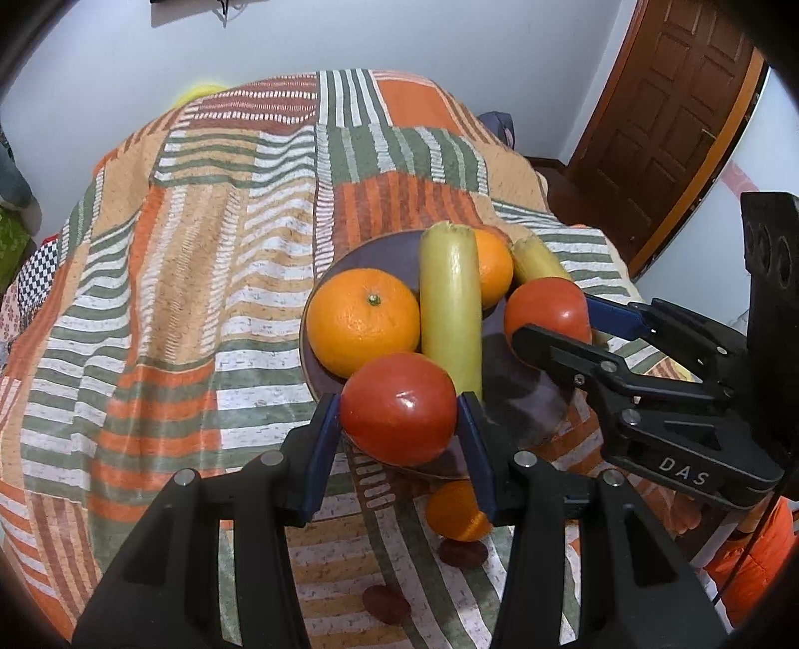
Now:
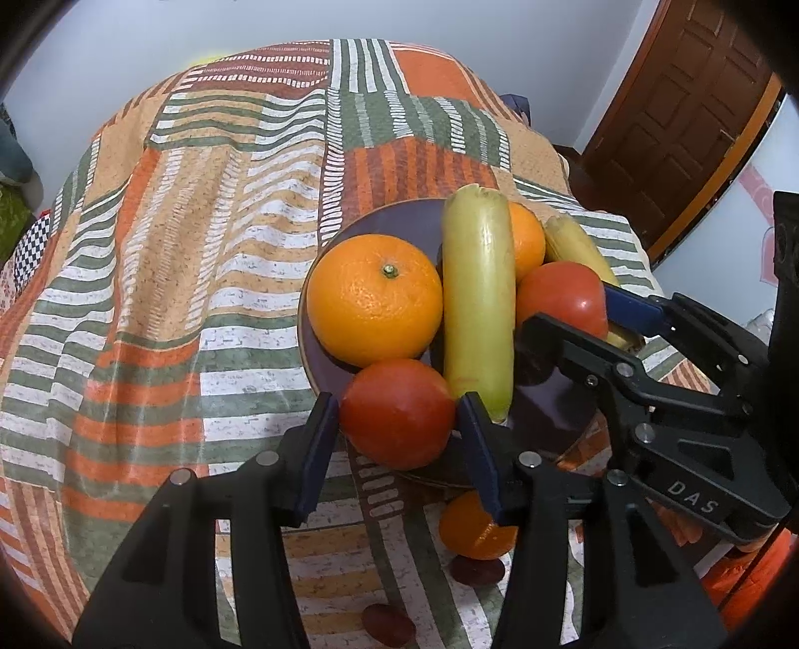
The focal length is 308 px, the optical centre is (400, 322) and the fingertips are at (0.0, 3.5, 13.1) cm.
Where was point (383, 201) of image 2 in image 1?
[370, 234]
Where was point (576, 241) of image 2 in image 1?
[540, 260]
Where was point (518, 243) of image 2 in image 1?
[486, 268]
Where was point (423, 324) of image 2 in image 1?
[403, 342]
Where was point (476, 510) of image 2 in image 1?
[460, 500]
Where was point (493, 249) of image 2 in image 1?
[460, 277]
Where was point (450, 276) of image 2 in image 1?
[425, 302]
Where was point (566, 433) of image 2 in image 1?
[543, 426]
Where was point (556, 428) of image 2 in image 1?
[533, 422]
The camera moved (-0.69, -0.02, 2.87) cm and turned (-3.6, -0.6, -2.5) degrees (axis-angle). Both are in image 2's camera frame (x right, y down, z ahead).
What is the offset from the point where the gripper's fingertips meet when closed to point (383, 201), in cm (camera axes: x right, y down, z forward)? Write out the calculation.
Match in image 1: (370, 234)
Lens distortion: too large to triangulate
Depth by eye ≈ 22.4 cm
Right of the camera ≈ -1.3 cm
Down from the camera ≈ -9.3 cm
Offset = (right, down, depth) − fingertips = (-1.3, -9.3, 22.4) − (0.0, 3.5, 13.1) = (-1.3, -12.8, 9.3) cm
Between the fingers? no
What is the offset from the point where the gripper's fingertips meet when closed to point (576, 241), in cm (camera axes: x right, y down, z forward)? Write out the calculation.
Match in image 1: (540, 260)
Lens distortion: too large to triangulate
Depth by eye ≈ 16.6 cm
Right of the camera ≈ 11.0 cm
Down from the camera ≈ -5.1 cm
Offset = (right, down, depth) − fingertips = (11.0, -5.1, 16.6) − (0.0, 3.5, 13.1) = (11.0, -8.6, 3.5) cm
Between the fingers? no
